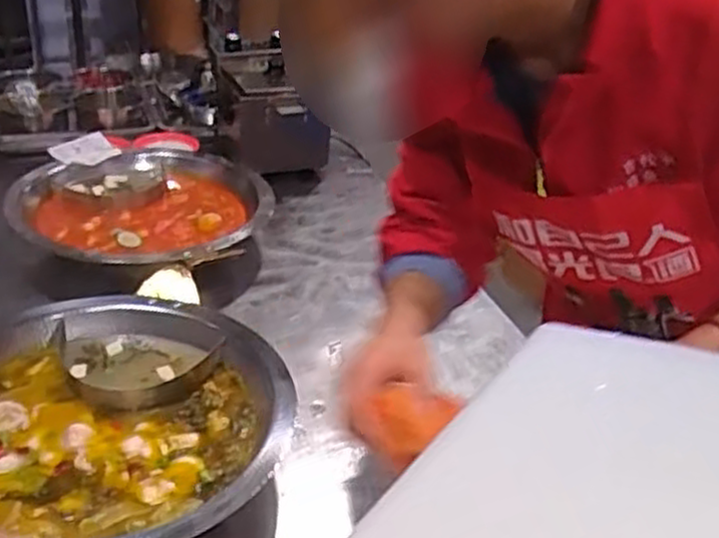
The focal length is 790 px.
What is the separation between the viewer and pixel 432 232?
929mm

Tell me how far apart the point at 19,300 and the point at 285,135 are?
65.2cm

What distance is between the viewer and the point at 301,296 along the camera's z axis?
4.252 ft

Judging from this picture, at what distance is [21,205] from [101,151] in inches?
9.43

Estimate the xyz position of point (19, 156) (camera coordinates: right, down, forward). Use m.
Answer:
(-0.731, -0.242, 1.685)

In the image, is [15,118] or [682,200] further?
[15,118]

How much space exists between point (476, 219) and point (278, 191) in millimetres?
836

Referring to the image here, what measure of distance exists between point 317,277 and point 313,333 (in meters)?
0.143

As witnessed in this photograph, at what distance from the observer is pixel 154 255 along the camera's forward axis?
46.18 inches

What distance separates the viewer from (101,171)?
1475mm

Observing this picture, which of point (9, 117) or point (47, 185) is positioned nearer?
point (47, 185)

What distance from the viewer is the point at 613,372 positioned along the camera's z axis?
22.0cm

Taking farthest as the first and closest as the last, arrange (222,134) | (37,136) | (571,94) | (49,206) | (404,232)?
(222,134), (37,136), (49,206), (404,232), (571,94)

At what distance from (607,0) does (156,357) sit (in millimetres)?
671

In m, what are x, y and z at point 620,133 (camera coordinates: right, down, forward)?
(0.235, -0.122, 0.723)

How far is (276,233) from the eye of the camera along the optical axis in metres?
1.461

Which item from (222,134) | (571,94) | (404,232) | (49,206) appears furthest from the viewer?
(222,134)

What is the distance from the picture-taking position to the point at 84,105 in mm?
1776

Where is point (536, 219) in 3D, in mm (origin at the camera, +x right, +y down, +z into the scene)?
(190, -53, 859)

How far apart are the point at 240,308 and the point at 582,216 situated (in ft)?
2.001

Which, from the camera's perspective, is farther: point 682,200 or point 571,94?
point 682,200

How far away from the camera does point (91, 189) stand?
1396mm

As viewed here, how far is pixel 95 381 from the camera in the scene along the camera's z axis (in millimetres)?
961
